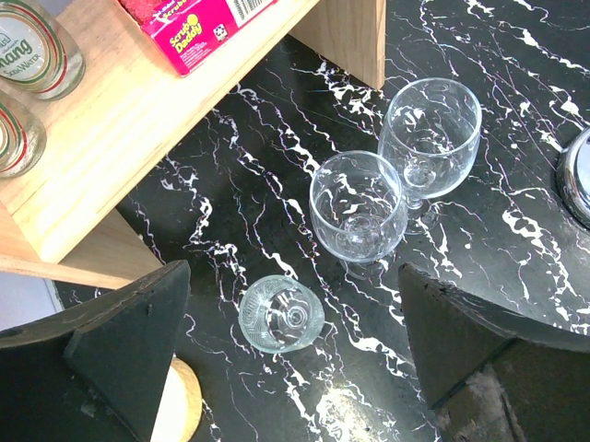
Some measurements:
The camera is separated from the spot at pixel (410, 57) by 49.1 centimetres.
Of the spot at pixel (574, 307) and the spot at pixel (235, 203), the more remote from the camera is the spot at pixel (235, 203).
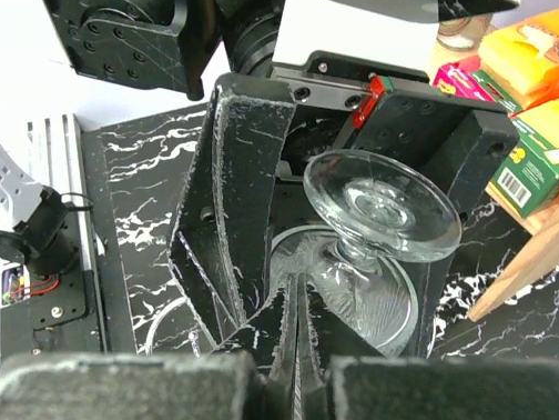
The camera is separated from the spot at pixel (178, 102) by 82.9 centimetres.
Of the spot at pixel (538, 182) and the spot at pixel (121, 308), the more remote from the camera is the spot at pixel (121, 308).
